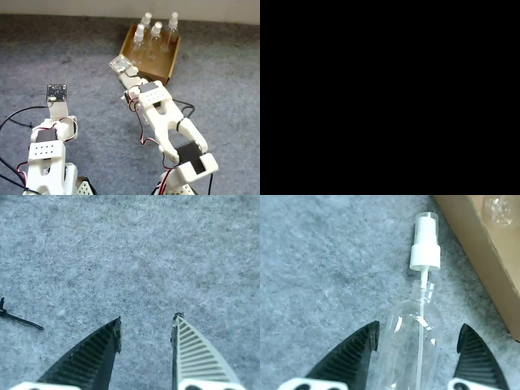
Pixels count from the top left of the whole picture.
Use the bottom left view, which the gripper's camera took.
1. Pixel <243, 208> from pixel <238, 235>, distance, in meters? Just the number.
0.019
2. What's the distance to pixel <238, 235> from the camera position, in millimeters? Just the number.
149
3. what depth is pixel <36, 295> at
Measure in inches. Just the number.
6.3
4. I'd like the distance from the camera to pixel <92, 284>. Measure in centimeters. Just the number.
15.6
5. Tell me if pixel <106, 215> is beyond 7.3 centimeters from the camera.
Yes
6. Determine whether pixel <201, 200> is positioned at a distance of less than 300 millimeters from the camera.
Yes
